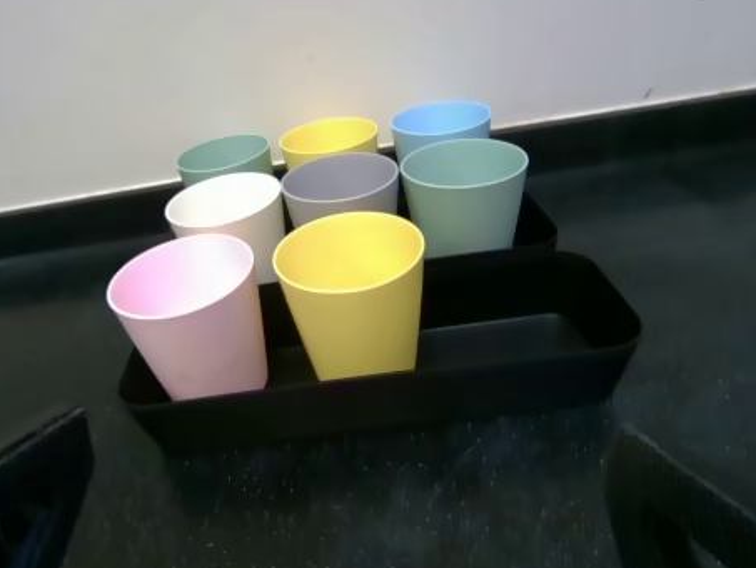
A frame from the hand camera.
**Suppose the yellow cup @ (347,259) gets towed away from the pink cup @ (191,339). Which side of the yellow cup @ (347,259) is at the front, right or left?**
right

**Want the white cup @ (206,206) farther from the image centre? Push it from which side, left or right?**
right

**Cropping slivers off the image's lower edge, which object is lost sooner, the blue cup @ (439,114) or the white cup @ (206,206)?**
the white cup

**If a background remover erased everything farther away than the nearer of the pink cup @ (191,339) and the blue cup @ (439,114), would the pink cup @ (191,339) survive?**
yes

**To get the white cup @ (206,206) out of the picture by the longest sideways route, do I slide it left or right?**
right

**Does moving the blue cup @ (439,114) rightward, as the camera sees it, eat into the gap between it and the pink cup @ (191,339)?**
no

